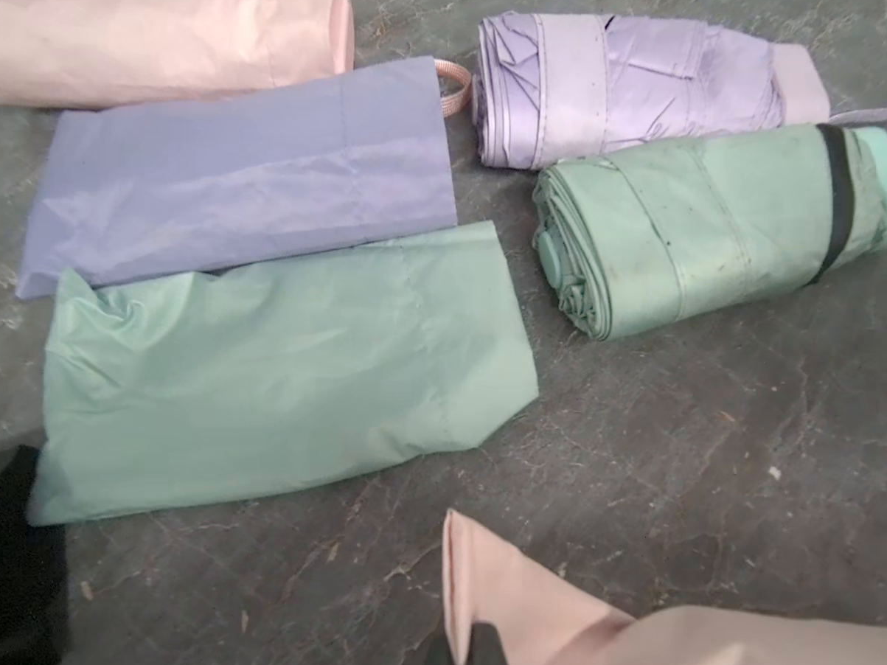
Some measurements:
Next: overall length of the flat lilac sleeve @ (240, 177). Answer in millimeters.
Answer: 162 mm
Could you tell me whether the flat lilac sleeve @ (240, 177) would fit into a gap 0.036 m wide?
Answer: No
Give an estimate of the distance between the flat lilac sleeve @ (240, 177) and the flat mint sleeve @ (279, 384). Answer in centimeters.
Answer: 7.6 cm
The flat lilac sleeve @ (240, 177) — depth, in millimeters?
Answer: 188 mm
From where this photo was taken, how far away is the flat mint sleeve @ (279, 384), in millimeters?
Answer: 183 mm
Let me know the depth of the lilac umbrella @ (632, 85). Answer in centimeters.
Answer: 20.9 cm
